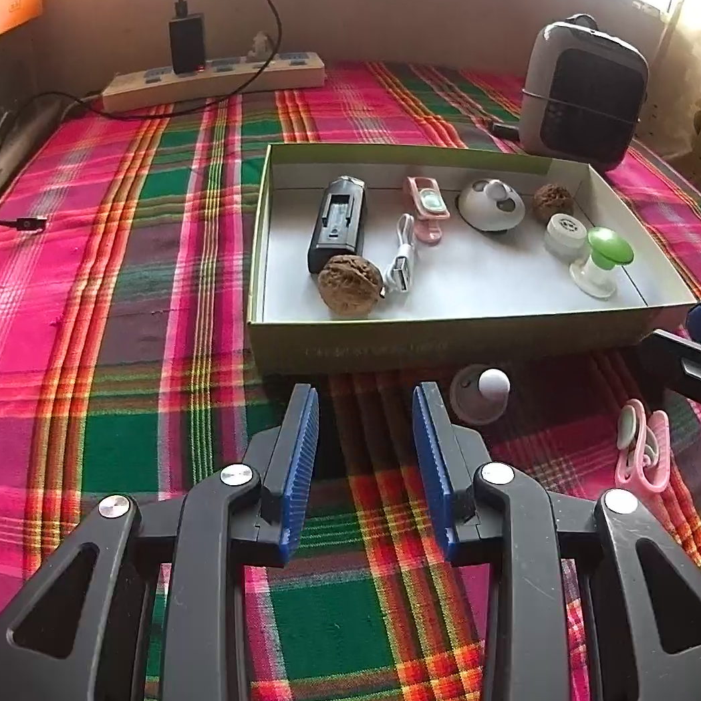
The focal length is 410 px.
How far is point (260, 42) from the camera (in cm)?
40.6
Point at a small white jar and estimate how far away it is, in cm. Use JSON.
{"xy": [565, 236], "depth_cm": 23.6}
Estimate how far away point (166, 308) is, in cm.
19.3
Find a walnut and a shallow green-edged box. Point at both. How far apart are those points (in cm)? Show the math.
Walnut: pixel (349, 286), depth ~ 18.3 cm
Shallow green-edged box: pixel (452, 335), depth ~ 16.3 cm
Offset across the image ~ 4.6 cm
Depth offset = 18.3 - 16.3 = 2.0 cm
Distance = sqrt(offset across the image**2 + depth offset**2) = sqrt(4.6**2 + 2.0**2) = 5.0 cm
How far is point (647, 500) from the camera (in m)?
0.138
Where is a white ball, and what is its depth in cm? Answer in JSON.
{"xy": [487, 388], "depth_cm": 14.5}
